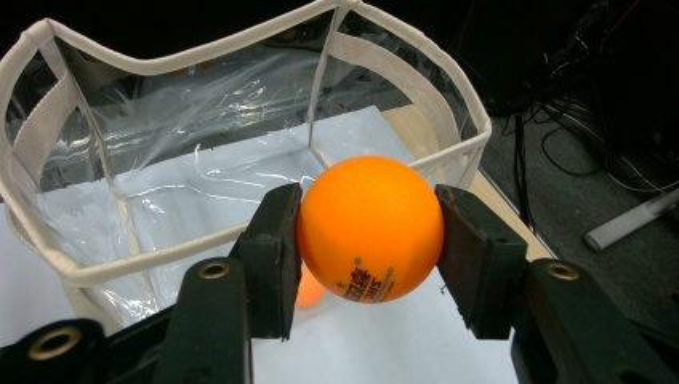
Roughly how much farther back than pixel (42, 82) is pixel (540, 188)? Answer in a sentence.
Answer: Pixel (540, 188) is 114 cm farther back.
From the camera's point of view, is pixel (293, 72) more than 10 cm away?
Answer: yes
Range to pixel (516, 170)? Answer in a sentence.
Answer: I'd estimate 140 cm.
